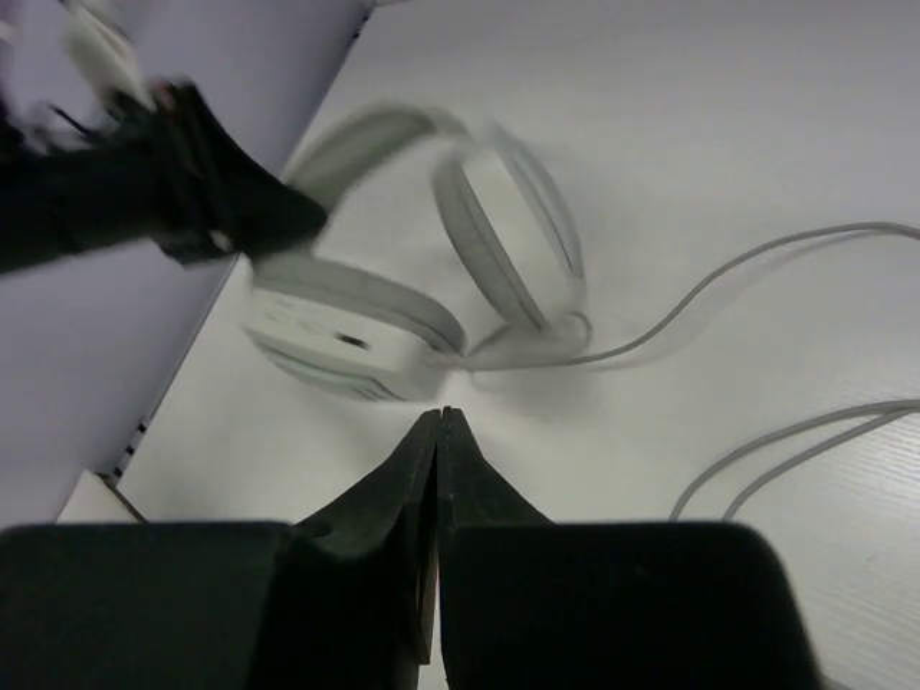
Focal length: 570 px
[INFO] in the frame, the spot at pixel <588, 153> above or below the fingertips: above
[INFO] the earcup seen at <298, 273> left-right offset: 0.071 metres to the left
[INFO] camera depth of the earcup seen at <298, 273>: 0.264 metres
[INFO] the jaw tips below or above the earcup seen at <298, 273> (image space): below
